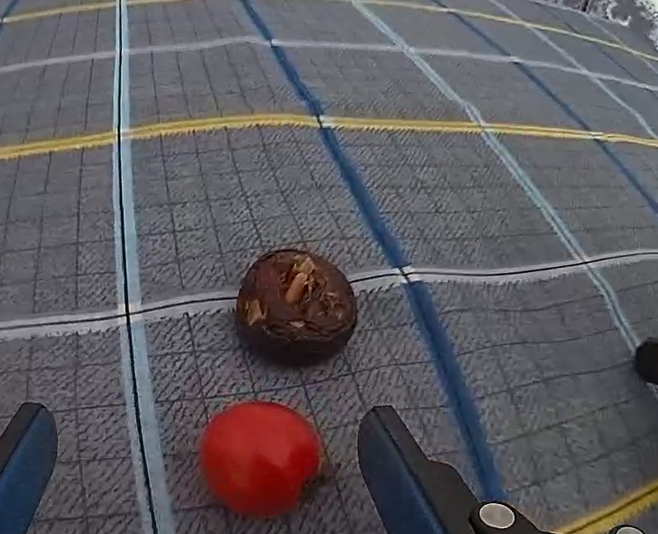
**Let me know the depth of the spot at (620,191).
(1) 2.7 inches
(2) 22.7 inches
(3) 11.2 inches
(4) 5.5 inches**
3

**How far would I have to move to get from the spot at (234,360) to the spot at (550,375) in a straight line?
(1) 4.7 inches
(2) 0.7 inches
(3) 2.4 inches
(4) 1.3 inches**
1

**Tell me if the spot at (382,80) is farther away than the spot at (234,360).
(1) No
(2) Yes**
2

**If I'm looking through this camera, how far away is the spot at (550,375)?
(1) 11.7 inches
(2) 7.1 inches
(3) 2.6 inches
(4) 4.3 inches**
2

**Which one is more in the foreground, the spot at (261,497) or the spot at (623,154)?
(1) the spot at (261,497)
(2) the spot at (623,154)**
1

